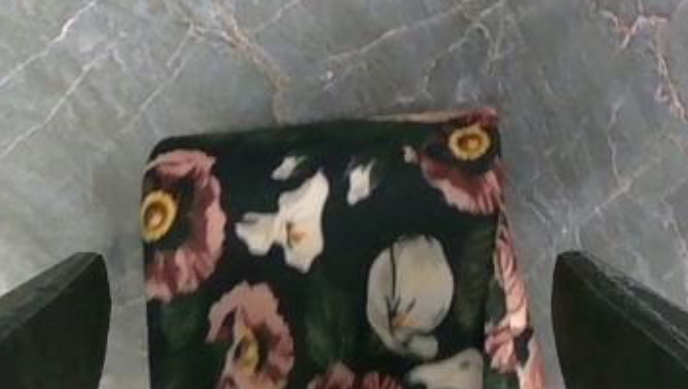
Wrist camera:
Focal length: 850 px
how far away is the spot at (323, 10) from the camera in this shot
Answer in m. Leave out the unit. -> 0.152
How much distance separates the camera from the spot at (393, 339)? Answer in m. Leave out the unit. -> 0.121
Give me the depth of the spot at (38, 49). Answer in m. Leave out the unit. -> 0.147
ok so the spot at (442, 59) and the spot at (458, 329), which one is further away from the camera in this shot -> spot at (442, 59)
